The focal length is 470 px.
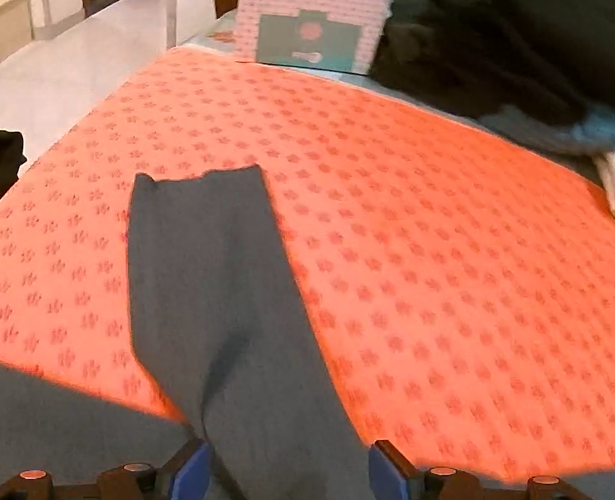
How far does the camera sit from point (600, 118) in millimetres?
444

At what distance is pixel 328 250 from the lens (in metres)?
0.327

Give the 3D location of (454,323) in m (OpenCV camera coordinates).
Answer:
(0.100, 0.048, 0.304)

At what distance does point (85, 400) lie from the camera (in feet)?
0.721

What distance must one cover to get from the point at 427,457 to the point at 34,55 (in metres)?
2.759

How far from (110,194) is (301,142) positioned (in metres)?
0.173

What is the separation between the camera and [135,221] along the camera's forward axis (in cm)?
30.6

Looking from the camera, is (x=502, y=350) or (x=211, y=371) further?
(x=502, y=350)

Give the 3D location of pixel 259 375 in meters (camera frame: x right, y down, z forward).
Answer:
(-0.026, 0.067, 0.246)

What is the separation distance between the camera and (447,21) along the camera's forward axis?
43.6cm

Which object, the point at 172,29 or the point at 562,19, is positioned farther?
the point at 172,29

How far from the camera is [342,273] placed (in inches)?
12.40

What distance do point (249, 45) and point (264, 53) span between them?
20mm

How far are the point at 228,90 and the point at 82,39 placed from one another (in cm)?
246.9

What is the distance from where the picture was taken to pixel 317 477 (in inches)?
8.19

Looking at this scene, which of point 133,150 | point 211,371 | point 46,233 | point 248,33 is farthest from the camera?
point 248,33

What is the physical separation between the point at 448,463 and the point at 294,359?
10.7 centimetres

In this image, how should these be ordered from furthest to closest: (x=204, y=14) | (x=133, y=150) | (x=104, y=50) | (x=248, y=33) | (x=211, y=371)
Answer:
(x=104, y=50)
(x=204, y=14)
(x=248, y=33)
(x=133, y=150)
(x=211, y=371)

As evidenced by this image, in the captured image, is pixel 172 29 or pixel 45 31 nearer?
pixel 172 29

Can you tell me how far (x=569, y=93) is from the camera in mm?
425

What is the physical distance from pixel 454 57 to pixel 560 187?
18.0cm

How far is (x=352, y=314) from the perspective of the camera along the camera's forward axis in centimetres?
29.4

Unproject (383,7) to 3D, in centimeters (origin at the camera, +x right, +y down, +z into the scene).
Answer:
(8.4, -27.3, 46.9)
